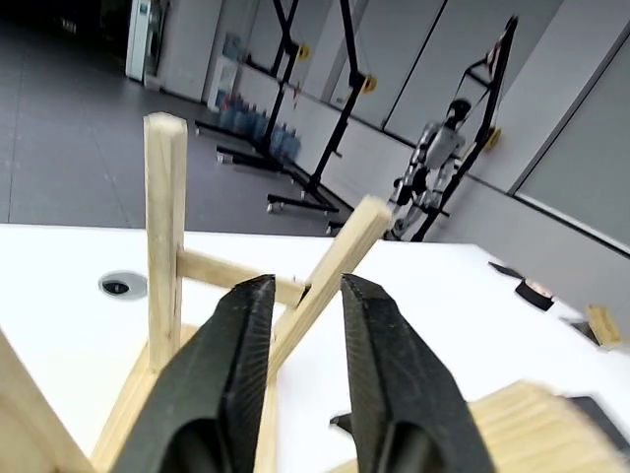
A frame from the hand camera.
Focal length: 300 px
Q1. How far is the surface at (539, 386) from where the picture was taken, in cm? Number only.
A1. 10.7

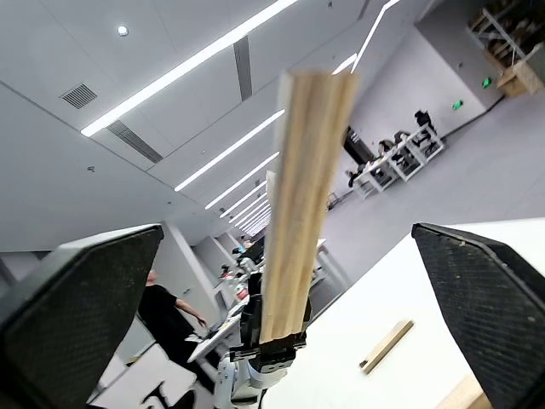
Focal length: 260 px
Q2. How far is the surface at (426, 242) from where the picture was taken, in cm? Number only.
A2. 8.8

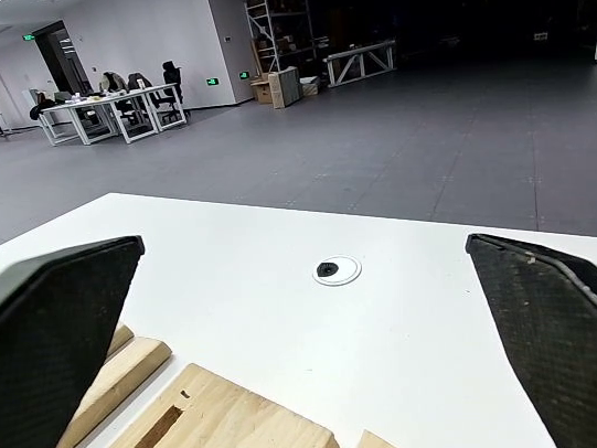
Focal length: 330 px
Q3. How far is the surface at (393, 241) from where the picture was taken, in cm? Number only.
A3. 43.2

